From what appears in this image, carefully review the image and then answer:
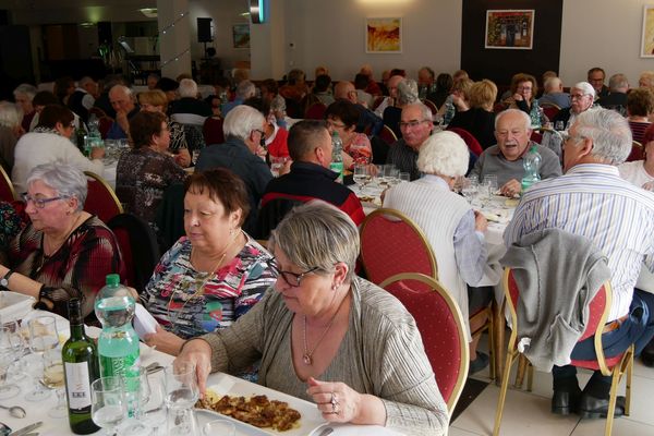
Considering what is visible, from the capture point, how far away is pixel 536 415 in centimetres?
337

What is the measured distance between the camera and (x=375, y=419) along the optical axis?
1729 millimetres

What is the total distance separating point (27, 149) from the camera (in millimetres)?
5289

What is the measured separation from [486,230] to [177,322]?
69.1 inches

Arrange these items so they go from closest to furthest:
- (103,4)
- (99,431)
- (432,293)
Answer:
(99,431)
(432,293)
(103,4)

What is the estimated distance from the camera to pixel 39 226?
9.65 feet

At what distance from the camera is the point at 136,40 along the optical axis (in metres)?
19.0

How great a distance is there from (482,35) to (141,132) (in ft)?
30.1

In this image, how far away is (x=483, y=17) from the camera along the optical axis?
40.5 ft

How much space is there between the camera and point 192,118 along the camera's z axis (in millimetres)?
8250

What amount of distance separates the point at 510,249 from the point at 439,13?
35.5 feet

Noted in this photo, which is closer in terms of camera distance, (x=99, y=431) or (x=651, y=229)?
(x=99, y=431)

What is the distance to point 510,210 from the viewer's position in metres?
4.02

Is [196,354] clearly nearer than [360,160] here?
Yes

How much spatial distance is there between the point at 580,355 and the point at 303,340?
1.50 metres

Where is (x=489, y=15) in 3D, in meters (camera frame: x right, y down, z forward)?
(2.88, -3.57, 12.28)

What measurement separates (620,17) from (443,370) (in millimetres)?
10514

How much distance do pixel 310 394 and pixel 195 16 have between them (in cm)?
1762

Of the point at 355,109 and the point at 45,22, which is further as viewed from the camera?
the point at 45,22

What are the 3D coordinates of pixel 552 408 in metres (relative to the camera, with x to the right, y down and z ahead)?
(1.09, 0.92, 3.38)

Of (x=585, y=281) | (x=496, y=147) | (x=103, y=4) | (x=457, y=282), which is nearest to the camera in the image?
(x=585, y=281)

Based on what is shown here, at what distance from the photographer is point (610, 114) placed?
3.10 meters

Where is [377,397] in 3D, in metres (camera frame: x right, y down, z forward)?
(0.13, 0.46, 1.79)
